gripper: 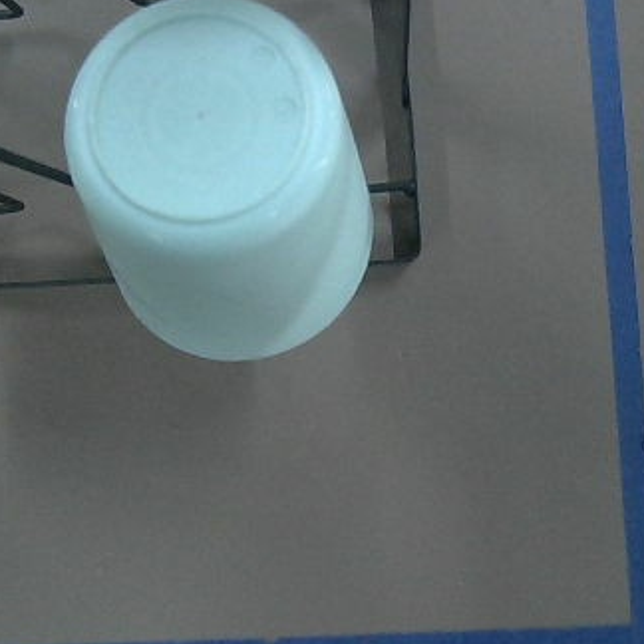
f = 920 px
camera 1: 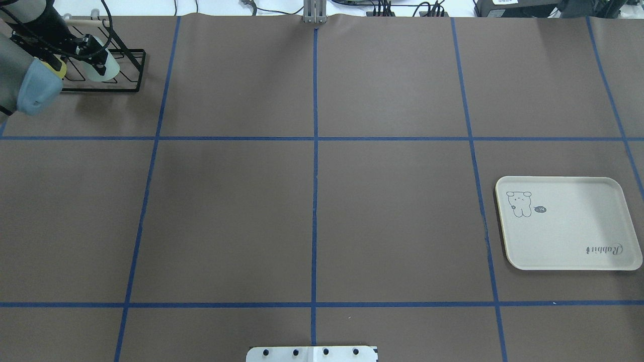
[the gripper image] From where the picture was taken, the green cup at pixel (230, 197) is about nineteen centimetres away.
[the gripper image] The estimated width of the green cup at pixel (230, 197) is six centimetres.
